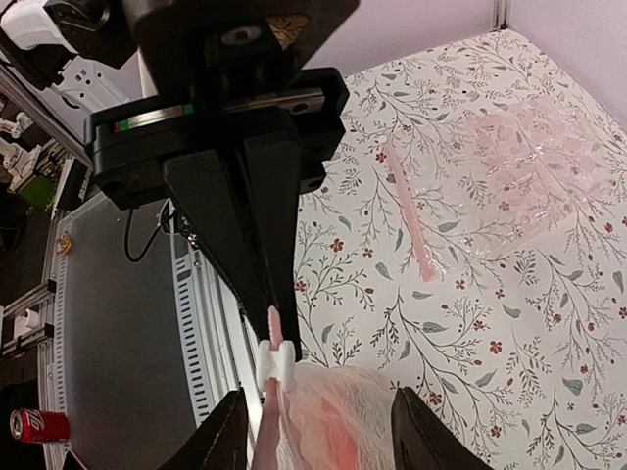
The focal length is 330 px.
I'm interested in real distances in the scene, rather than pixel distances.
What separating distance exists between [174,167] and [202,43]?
0.048 metres

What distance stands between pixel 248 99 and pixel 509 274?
1.318 ft

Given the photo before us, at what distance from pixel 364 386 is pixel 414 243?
199 mm

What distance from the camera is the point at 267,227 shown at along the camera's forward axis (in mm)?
108

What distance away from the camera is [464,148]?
0.484 metres

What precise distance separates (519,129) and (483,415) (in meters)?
0.440

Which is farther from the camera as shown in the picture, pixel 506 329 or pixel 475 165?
pixel 475 165

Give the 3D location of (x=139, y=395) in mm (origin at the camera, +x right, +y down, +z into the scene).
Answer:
(-285, 263, 449)

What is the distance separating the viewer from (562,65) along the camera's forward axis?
50.8cm

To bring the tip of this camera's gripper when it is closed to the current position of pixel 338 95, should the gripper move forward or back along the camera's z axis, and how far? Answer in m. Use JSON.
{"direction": "forward", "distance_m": 0.032}

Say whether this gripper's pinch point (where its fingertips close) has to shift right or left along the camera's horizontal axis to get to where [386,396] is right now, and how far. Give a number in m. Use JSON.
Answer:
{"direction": "right", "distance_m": 0.085}

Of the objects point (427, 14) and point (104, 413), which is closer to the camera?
point (104, 413)

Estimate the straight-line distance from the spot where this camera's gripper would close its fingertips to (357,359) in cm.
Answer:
32.3

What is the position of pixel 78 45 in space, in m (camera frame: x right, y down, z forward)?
(-0.149, -0.119, 0.151)

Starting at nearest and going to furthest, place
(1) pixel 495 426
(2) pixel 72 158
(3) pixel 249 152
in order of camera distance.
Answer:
(3) pixel 249 152
(1) pixel 495 426
(2) pixel 72 158

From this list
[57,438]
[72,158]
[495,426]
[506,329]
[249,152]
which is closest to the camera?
[249,152]

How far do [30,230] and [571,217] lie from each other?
3.330 metres

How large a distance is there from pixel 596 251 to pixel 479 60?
0.437 m

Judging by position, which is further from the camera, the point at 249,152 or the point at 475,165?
the point at 475,165

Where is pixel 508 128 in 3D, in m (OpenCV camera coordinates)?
(0.324, -0.175, 0.475)

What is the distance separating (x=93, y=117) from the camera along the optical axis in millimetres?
95

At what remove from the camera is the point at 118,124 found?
0.097 metres

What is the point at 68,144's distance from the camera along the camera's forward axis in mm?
573

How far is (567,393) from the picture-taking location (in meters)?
0.294

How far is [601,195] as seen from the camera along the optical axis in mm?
380

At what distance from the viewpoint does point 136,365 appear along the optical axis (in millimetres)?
474

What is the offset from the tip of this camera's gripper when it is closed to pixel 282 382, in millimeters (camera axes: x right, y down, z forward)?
(-12, -1, 13)
